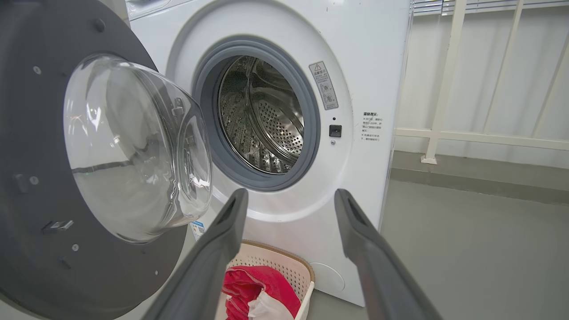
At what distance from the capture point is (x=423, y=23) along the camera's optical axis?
1069mm

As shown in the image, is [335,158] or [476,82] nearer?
[335,158]

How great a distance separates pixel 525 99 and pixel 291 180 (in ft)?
4.37

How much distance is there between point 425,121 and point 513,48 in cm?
48.1

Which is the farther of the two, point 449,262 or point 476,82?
point 476,82

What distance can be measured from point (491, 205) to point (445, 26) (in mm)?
884

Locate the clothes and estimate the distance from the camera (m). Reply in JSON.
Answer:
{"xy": [249, 285], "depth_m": 0.511}

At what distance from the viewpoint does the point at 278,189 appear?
54.5cm

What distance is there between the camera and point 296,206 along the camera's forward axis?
0.54m

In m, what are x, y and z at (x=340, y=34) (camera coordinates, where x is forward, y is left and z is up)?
(0.329, -0.087, 0.219)

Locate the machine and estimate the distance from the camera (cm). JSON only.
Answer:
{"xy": [369, 67], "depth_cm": 32.9}

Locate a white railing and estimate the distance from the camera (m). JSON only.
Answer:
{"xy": [482, 136], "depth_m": 1.073}

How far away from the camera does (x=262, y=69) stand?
0.81 metres

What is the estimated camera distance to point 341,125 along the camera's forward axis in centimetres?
40.5

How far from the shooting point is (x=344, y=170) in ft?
1.41

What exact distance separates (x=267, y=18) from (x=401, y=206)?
92.7 centimetres

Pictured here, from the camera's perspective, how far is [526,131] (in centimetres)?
104.5

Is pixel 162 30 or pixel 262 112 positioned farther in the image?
pixel 262 112

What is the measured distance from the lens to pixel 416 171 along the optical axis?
3.712ft

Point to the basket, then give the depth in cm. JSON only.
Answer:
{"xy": [285, 264], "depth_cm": 59.5}

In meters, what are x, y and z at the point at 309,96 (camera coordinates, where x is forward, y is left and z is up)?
(0.408, -0.049, 0.153)
